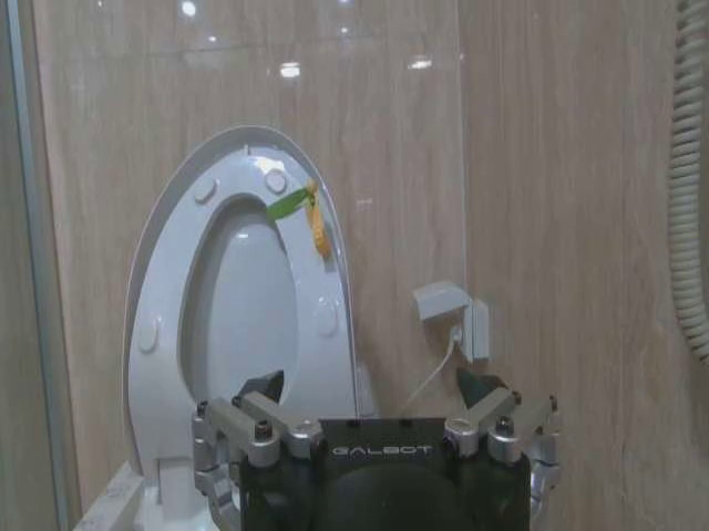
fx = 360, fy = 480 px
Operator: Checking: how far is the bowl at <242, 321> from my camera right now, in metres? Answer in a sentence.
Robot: Seen from the camera, the bowl at <242, 321> lies at a depth of 0.639m.
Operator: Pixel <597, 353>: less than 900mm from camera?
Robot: Yes.
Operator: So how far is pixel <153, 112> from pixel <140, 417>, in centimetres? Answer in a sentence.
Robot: The distance separating pixel <153, 112> and pixel <140, 417> is roughly 60.2cm.
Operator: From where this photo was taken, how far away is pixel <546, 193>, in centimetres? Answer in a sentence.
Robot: Looking through the camera, pixel <546, 193> is about 52.2cm away.
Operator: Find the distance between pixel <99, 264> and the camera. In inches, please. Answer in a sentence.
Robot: Measured from the camera, pixel <99, 264> is 36.1in away.
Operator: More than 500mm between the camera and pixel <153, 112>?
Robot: Yes.
